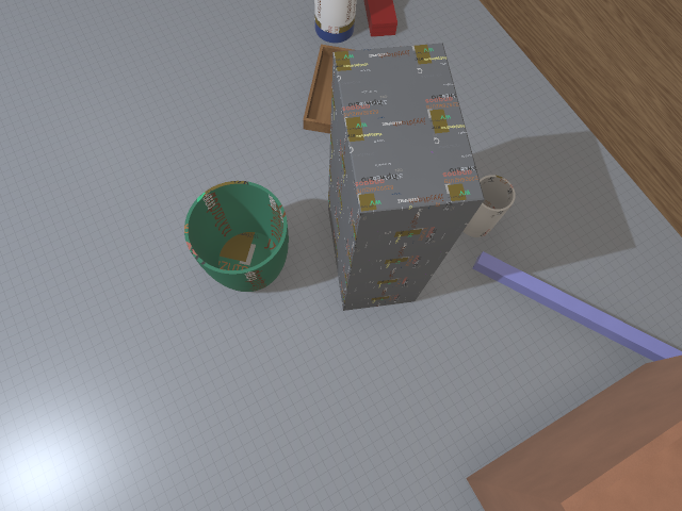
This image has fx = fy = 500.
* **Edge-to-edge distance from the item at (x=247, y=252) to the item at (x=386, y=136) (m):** 0.043 m
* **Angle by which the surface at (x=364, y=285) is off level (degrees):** 90 degrees
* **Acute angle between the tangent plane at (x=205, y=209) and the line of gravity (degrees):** 1 degree
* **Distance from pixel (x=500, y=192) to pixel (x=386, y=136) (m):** 0.231 m
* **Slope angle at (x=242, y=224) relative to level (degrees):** 77 degrees
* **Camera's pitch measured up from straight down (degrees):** 21 degrees
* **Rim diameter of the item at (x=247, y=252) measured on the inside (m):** 0.079 m
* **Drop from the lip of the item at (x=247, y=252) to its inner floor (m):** 0.084 m
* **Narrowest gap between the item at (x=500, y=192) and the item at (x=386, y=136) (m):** 0.061 m
